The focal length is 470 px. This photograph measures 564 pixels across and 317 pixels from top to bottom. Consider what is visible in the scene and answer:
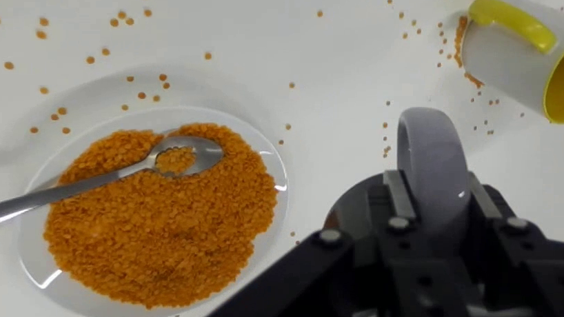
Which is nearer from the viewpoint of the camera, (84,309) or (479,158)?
(84,309)

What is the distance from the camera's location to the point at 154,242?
367mm

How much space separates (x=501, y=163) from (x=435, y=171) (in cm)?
41.3

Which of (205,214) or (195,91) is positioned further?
(205,214)

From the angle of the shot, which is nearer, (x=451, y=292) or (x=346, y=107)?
(x=451, y=292)

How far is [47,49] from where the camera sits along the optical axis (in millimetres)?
285

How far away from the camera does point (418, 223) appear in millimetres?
121

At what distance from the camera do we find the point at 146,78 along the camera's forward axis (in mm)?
314

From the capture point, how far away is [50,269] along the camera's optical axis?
347mm

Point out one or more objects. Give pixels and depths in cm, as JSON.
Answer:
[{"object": "plate", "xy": [34, 242], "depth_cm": 33.3}, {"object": "metal spoon", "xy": [102, 178], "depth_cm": 32.2}]

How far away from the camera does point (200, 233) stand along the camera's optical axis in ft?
1.239

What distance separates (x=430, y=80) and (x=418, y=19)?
0.061 meters

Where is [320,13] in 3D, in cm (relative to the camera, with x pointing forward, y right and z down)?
(33.4, 2.8, -10.4)

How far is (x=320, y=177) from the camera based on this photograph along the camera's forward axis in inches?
16.21

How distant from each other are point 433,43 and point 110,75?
0.823 feet

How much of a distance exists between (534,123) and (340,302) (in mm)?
467

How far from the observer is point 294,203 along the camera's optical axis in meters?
0.415

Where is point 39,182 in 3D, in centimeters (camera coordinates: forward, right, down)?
(30.6, -14.5, 1.4)
